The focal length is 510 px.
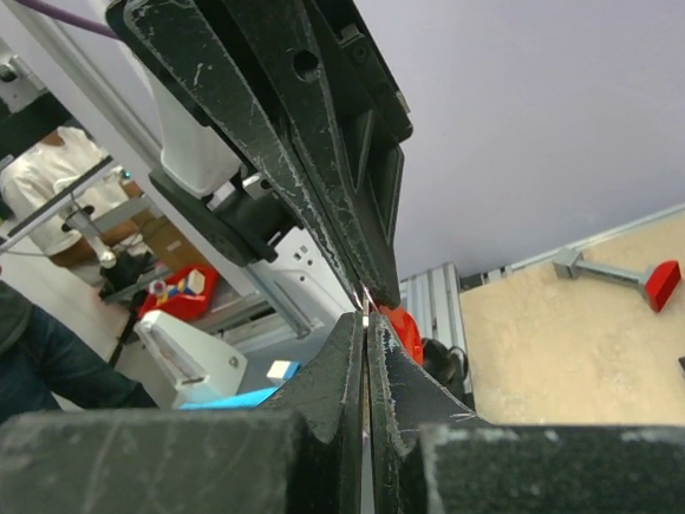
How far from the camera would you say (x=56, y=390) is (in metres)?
1.47

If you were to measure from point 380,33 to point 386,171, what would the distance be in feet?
1.75

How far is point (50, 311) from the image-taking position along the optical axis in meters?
2.77

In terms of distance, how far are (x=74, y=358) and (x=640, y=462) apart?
5.470 ft

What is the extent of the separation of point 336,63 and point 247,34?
0.04 metres

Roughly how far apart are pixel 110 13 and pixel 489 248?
2.499ft

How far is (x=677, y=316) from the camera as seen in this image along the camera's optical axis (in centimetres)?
59.7

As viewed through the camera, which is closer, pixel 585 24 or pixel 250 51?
pixel 250 51

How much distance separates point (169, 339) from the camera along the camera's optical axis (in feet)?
2.80

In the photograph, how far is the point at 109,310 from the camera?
3.13m

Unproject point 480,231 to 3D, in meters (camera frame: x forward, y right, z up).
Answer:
(0.837, 0.228, 0.043)

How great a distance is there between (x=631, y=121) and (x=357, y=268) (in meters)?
0.69

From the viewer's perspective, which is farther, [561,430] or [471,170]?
[471,170]

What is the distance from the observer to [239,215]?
0.52 metres

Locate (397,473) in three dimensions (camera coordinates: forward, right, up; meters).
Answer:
(0.044, 0.005, -0.019)

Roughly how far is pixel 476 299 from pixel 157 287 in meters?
0.88

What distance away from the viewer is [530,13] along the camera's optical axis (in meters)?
0.63

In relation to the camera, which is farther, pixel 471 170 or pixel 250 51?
pixel 471 170

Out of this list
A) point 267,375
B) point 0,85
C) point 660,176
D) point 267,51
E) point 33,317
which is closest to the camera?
point 267,51

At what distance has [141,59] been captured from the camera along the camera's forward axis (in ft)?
0.55

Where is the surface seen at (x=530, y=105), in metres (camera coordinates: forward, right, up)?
(0.700, 0.263, 0.210)

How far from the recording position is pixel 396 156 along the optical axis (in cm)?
21.0

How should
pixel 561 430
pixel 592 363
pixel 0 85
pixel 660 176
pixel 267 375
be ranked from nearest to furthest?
1. pixel 561 430
2. pixel 592 363
3. pixel 660 176
4. pixel 267 375
5. pixel 0 85
